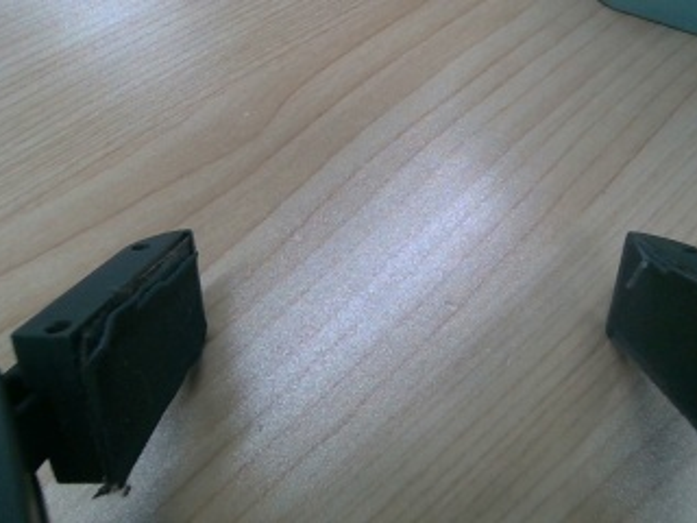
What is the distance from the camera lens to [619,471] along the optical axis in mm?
88

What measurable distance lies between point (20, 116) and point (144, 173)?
0.04 meters

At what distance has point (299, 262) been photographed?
10.7 cm

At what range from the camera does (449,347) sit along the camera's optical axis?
0.10 meters

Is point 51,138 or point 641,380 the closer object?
point 641,380

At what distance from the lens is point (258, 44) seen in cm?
13.5

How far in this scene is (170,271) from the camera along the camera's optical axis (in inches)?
3.15

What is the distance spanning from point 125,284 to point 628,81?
0.14m

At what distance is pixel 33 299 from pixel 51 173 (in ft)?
0.11

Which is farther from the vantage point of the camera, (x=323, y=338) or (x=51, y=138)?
(x=51, y=138)

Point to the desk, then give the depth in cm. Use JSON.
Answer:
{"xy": [373, 219], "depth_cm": 11.1}

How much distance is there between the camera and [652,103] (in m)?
0.12

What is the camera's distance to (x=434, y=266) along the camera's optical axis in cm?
10.6

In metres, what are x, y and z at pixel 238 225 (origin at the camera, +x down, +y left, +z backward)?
(-0.008, 0.025, -0.112)

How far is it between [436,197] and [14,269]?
0.10 m

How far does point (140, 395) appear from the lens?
7.2cm

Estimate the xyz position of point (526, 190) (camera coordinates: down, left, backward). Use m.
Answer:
(-0.017, -0.044, -0.114)

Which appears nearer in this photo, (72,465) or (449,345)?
(72,465)
